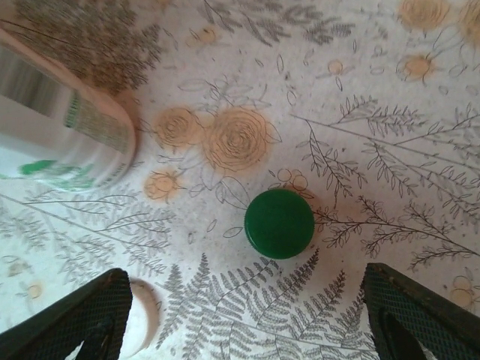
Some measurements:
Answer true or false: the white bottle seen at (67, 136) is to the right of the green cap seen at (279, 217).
False

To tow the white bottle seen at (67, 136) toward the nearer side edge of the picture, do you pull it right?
No

